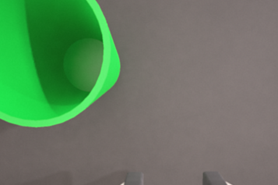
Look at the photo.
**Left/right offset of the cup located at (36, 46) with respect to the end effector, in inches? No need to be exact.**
Left by 4 in.

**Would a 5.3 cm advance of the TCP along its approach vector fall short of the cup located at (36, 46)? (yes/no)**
No.

